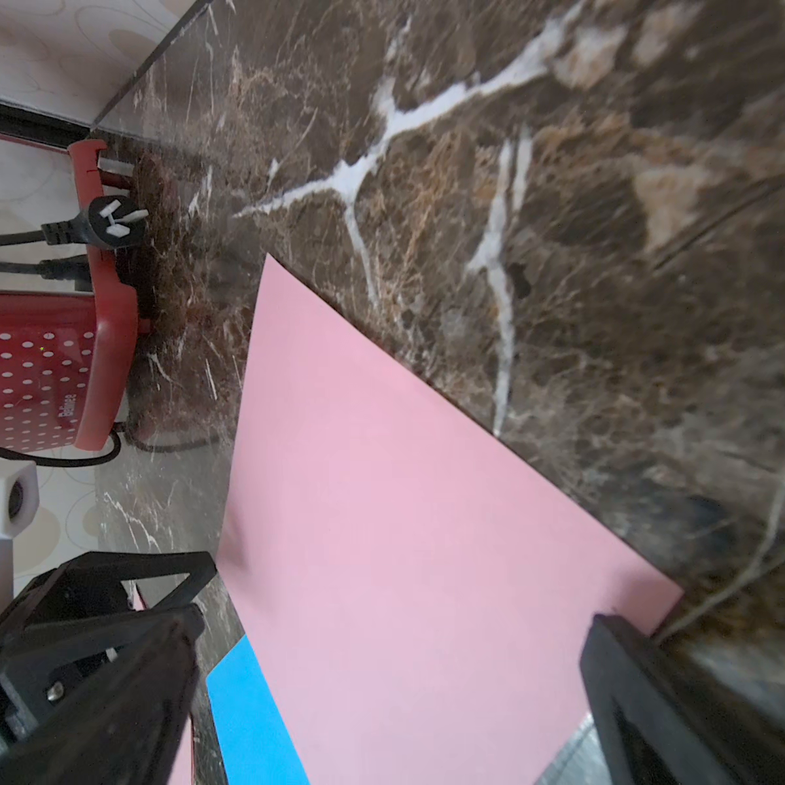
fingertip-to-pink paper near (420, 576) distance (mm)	46
